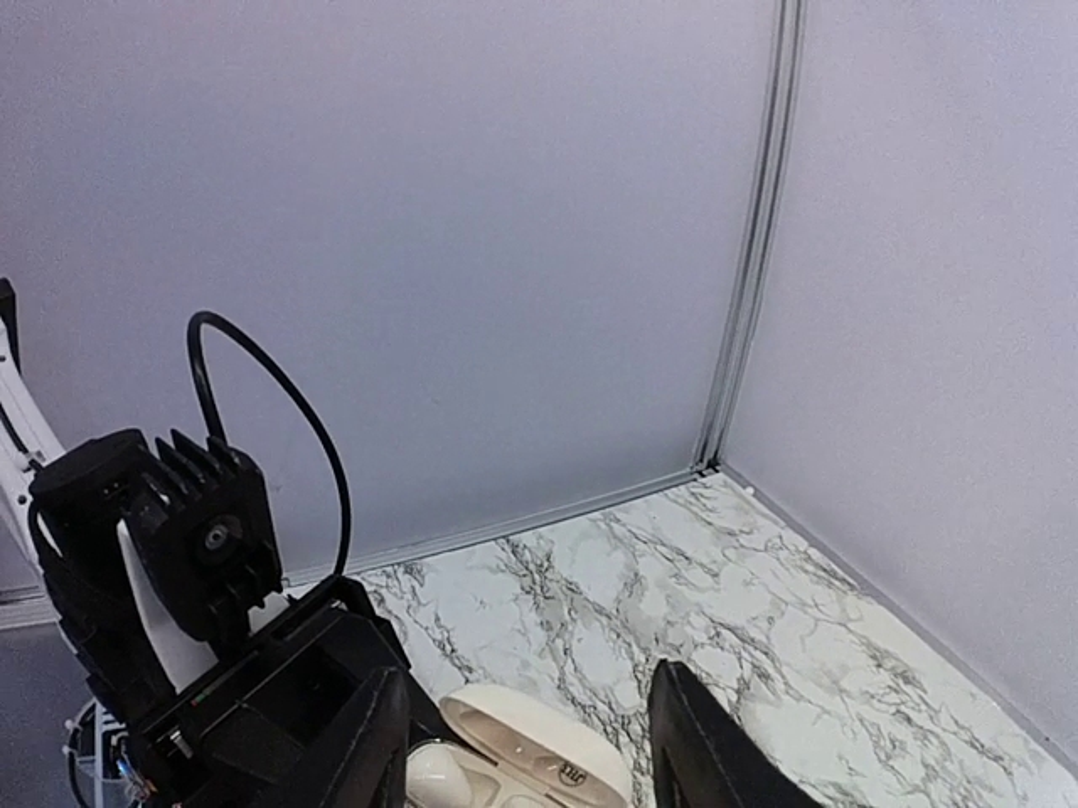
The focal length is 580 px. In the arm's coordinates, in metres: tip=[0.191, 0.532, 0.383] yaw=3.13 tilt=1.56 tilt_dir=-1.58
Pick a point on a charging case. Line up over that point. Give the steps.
Charging case: at (541, 758)
Where the gripper would land: (514, 803)
Offset right in the image ≈ 0.006 m
Offset up in the image ≈ 0.011 m
Image right, in the arm's axes = (cos(yaw), sin(yaw)) = (cos(3.13), sin(3.13)) = (-1.000, 0.012)
Image up, in the arm's axes = (-sin(yaw), cos(yaw)) = (-0.012, -1.000)
Move = offset right × image right + offset up × image up = 0.006 × (-1.000, 0.012) + 0.011 × (-0.012, -1.000) = (-0.006, -0.011) m
New position = tip + move = (0.191, 0.532) + (-0.006, -0.011) = (0.185, 0.521) m
Length of the move = √((-0.006)² + (-0.011)²) = 0.013 m
Lined up to begin with (within 0.02 m)? 0.013 < 0.02, so yes
